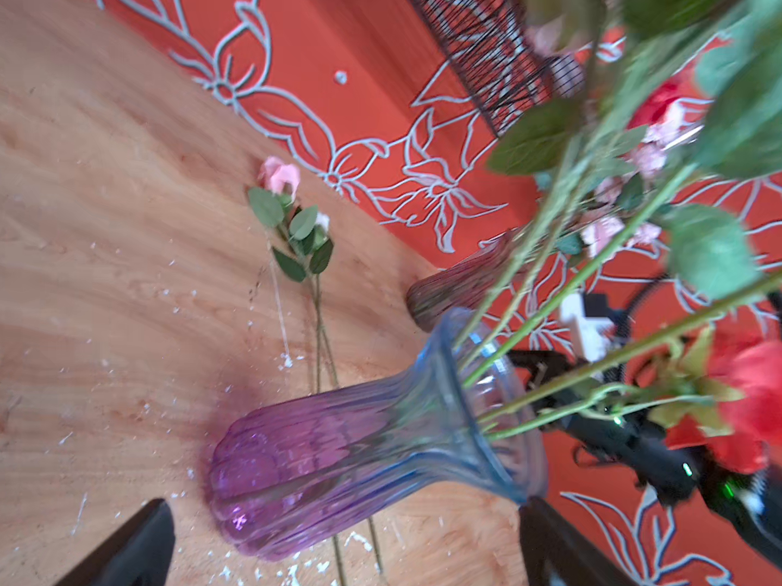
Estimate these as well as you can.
Prompt: If the red rose at (764,368) slid steadily rightward across the picture while the vase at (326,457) stayed put, would their side-to-side gap shrink at first?
a. yes b. no
Response: b

Prompt: Going straight to the vase from the red rose at (764,368), does the wrist move toward the image's left or right side?
a. right b. left
Response: b

